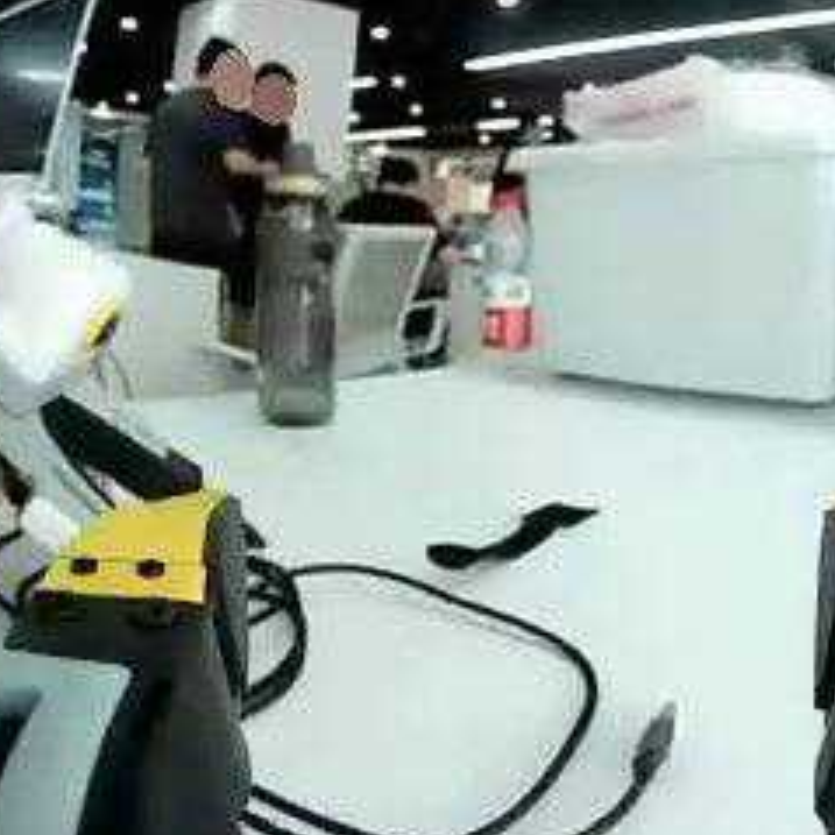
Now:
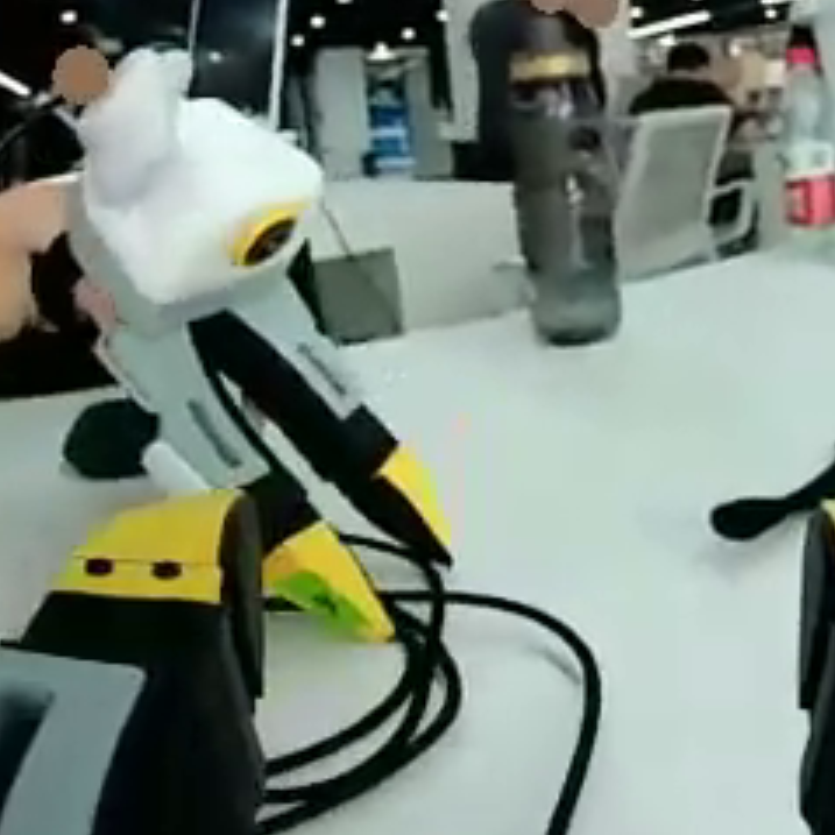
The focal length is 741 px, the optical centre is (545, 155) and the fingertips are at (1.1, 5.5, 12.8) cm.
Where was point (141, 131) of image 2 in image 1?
[15, 252]
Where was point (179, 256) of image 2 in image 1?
[50, 350]
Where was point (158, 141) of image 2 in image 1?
[27, 258]
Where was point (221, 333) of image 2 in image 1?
[58, 412]
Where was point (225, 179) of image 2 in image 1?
[71, 284]
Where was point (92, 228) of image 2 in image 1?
out of view
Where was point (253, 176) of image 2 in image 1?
[89, 280]
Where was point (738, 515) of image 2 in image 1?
[448, 553]
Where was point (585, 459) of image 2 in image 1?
[317, 514]
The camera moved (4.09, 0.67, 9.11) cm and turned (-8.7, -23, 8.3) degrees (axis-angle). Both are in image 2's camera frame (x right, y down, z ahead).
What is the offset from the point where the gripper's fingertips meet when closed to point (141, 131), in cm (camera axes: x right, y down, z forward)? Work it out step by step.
Same point in image 1: (15, 252)
Lens distortion: too large to triangulate
Estimated depth ≈ 20.3 cm
Right of the camera ≈ -12.4 cm
Down from the camera ≈ -0.7 cm
Offset = (right, down, depth) − fingertips = (-12.4, -0.7, 20.3) − (1.1, 5.5, 12.8) = (-13.5, -6.2, 7.5) cm
Between the fingers? no
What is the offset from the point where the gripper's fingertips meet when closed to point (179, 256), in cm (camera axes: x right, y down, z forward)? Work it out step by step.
Same point in image 1: (50, 350)
Lens distortion: too large to triangulate
Estimated depth ≈ 20.7 cm
Right of the camera ≈ -11.3 cm
Down from the camera ≈ 3.1 cm
Offset = (right, down, depth) − fingertips = (-11.3, 3.1, 20.7) − (1.1, 5.5, 12.8) = (-12.4, -2.4, 7.9) cm
Between the fingers? no
